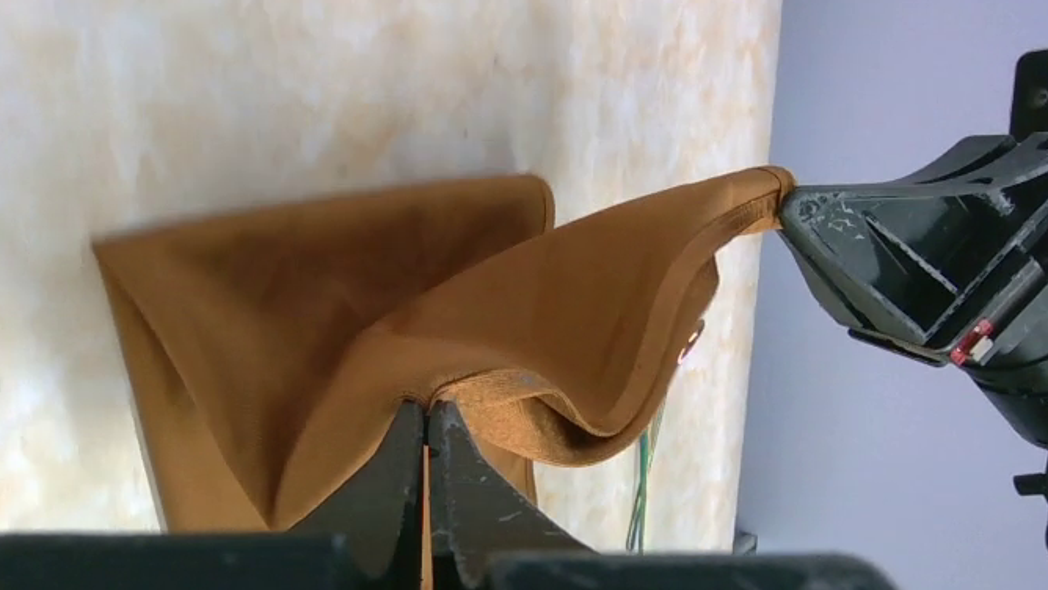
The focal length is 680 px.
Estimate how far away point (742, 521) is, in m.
0.849
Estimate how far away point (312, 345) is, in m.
0.296
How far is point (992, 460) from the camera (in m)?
0.650
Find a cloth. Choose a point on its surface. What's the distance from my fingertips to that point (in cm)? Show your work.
Where the fingertips would meet: pixel (430, 418), depth ~ 14.9 cm
Cloth: pixel (309, 313), depth ~ 29.7 cm
Forward = object depth - fingertip depth = 29.7 - 14.9 = 14.8 cm
Right of the fingertips ~ -5.2 cm
Down from the fingertips ~ -2.7 cm
Total distance = sqrt(forward**2 + right**2 + down**2) = sqrt(14.8**2 + (-5.2)**2 + (-2.7)**2) = 15.9 cm
